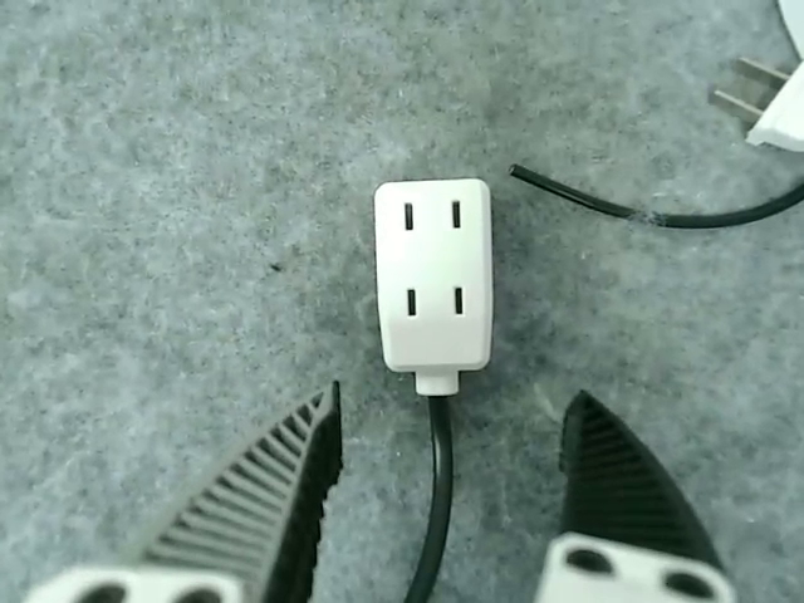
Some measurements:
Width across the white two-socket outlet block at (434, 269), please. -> Somewhere near 2.9 cm.
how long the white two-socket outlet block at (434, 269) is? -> My estimate is 5.7 cm.
